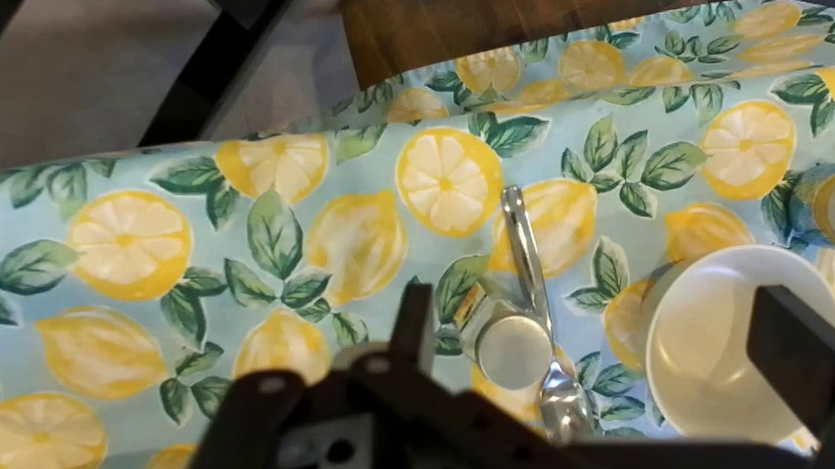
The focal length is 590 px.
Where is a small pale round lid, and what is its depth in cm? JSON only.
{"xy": [512, 345], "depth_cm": 33.4}
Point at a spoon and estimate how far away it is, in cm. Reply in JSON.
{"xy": [567, 411], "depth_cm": 43.1}
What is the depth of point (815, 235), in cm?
44.7
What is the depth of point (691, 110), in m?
0.444
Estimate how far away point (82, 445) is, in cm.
40.7
